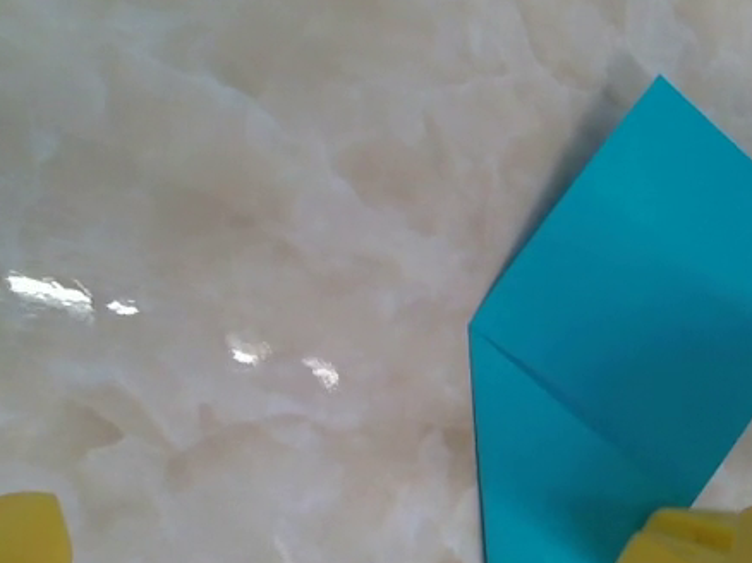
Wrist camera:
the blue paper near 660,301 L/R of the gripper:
right
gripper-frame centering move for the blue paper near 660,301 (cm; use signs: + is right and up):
(7.8, -2.1)
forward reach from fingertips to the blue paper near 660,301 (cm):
11.2
